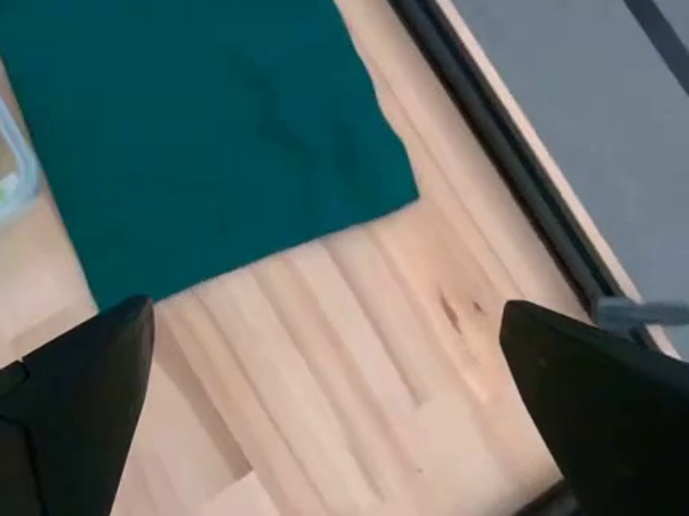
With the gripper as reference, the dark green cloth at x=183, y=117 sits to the left.
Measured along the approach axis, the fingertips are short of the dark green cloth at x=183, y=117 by 26.0 centimeters.
